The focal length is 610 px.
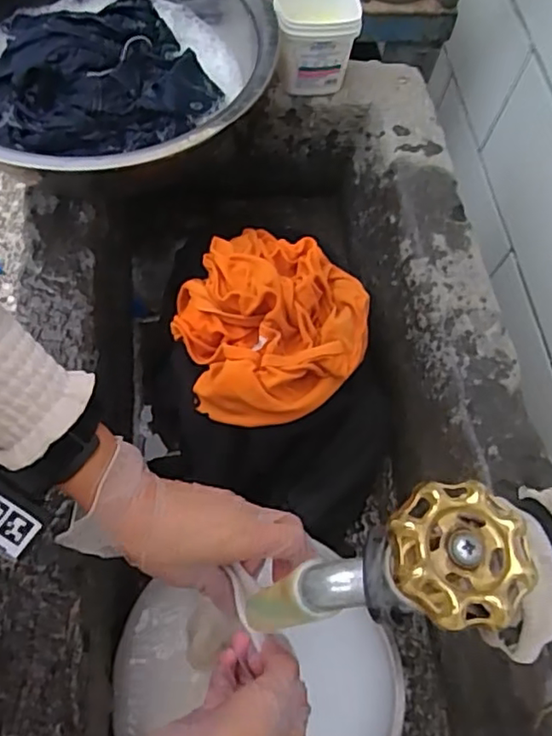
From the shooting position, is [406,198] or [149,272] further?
[149,272]

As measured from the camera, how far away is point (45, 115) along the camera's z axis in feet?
1.963

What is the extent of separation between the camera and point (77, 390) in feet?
1.207

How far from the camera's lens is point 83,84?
0.614 m

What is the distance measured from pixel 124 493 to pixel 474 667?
37.5cm

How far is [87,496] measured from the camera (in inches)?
14.58

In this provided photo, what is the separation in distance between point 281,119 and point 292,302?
1.038ft

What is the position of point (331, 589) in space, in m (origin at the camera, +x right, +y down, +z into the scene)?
(0.022, 0.088, 0.253)

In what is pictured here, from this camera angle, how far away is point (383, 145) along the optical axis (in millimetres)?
736

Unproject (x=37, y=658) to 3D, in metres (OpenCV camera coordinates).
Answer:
(-0.180, 0.218, 0.475)

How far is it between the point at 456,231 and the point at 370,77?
26.1 centimetres

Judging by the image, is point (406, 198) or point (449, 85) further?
point (449, 85)

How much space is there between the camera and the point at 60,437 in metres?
0.352

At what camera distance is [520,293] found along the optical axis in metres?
0.936

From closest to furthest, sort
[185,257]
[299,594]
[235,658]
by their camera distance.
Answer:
[299,594], [235,658], [185,257]

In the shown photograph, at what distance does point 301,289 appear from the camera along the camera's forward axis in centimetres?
55.2

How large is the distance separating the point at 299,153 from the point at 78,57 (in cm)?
30.8

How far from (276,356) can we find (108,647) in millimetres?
287

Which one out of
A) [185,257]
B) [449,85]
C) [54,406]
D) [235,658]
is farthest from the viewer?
[449,85]

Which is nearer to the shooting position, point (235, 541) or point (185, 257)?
point (235, 541)

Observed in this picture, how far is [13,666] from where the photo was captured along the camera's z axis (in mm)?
471

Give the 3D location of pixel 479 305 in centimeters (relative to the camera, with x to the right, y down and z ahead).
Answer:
(21.2, -6.7, 63.9)

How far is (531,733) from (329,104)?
2.211ft
